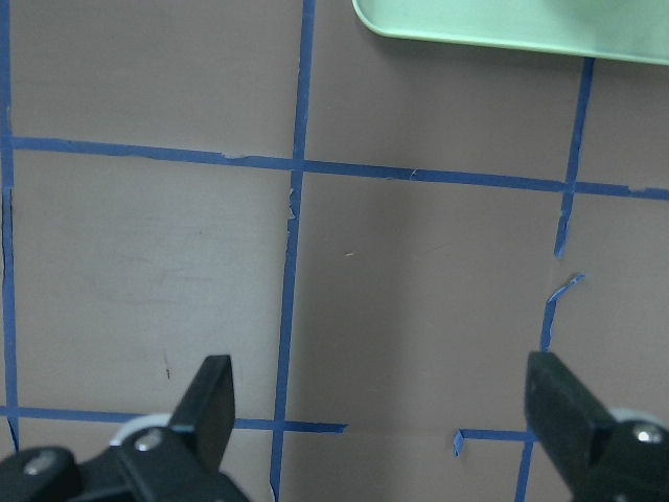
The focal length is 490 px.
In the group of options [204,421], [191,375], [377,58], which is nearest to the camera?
[204,421]

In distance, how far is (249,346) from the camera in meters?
0.44

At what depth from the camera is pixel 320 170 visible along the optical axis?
16.43 inches

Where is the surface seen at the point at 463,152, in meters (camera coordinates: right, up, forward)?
(0.104, 0.084, 0.421)

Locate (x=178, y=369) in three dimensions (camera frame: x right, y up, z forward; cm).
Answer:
(-14.7, -10.7, 43.5)

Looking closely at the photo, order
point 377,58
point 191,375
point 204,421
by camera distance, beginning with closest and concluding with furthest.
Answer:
1. point 204,421
2. point 377,58
3. point 191,375

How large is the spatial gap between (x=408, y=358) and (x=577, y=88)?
0.28m

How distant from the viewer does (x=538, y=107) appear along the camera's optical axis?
0.42 m

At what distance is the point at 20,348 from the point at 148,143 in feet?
0.70

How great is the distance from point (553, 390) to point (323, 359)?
0.33m

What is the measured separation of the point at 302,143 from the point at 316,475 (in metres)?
0.31

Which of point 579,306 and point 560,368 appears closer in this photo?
point 560,368

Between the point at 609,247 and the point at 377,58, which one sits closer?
the point at 377,58

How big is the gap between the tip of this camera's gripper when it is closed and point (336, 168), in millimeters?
281

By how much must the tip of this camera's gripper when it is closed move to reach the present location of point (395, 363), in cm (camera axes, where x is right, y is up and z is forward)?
(3.7, -6.6, 29.0)

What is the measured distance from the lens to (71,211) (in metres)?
0.41

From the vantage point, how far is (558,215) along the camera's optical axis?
43.5 cm

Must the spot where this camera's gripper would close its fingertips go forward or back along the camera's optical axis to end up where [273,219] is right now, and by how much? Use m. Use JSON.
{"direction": "forward", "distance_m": 0.262}

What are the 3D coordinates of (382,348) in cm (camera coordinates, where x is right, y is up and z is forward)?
(3.6, -9.1, 44.7)

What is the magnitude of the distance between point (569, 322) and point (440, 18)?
0.29 metres

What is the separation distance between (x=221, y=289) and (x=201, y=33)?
0.21 m

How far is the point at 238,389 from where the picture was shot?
1.455 feet

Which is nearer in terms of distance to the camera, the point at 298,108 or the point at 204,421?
the point at 204,421

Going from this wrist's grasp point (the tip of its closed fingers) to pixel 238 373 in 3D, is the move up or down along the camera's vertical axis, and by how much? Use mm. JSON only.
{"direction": "down", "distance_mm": 74}

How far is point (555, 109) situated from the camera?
41.9cm

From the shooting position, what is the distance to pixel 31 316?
0.42 metres

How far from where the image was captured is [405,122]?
0.41m
